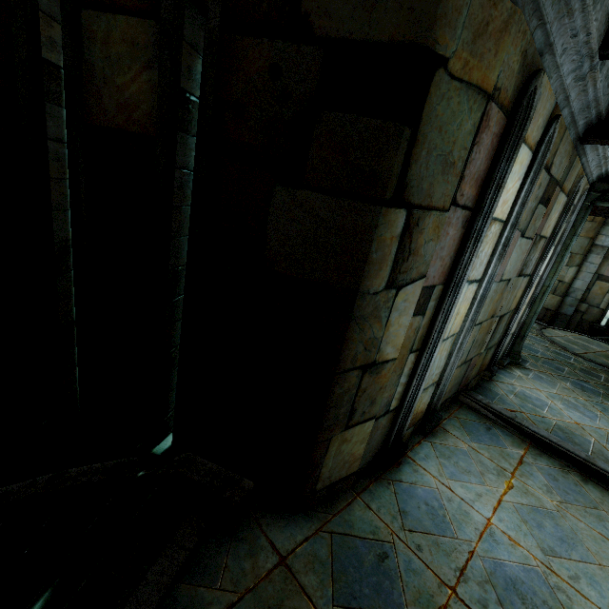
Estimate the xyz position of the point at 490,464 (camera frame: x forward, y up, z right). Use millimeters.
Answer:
(3729, -1963, 2278)

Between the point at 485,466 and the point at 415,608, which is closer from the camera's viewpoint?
the point at 415,608

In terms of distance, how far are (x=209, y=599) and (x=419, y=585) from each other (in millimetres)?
1551

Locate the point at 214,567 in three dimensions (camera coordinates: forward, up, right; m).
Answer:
(2.17, -1.87, -0.64)

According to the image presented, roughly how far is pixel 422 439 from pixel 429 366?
1.37 metres

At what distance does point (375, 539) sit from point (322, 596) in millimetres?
661

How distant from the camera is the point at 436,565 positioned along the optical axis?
8.18 feet

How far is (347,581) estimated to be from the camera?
226 cm

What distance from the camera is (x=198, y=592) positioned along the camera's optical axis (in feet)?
6.63

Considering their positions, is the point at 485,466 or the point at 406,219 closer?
the point at 406,219

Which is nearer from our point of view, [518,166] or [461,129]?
[461,129]

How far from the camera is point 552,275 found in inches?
251

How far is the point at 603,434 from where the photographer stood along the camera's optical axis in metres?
4.93

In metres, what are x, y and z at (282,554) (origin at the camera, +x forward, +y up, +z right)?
(2.34, -1.92, -0.17)

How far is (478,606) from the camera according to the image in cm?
228

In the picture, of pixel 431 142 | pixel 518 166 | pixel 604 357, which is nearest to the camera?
pixel 431 142

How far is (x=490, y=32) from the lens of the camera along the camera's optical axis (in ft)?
5.58

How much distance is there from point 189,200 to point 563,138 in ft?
13.2

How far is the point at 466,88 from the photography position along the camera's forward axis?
5.80ft

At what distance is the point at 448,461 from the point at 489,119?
3.53 meters

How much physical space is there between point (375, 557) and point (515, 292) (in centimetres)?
428

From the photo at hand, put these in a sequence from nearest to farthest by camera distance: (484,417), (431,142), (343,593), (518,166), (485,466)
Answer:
(431,142), (343,593), (518,166), (485,466), (484,417)

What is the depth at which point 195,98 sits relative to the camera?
204 centimetres
